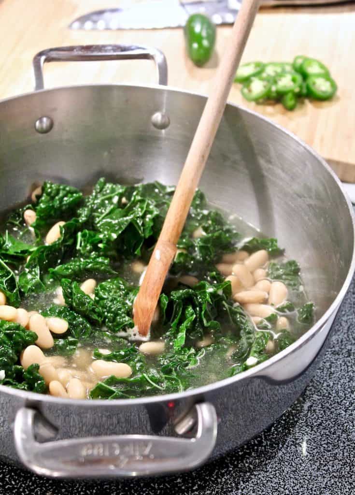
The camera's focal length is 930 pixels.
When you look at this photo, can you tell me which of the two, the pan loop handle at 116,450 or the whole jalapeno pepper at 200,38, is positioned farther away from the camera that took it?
whole jalapeno pepper

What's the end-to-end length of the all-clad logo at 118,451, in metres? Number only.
0.032

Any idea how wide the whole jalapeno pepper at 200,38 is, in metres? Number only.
0.026

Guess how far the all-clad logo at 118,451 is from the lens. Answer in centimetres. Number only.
42.6

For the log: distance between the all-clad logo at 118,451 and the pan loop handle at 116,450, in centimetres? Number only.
0.1

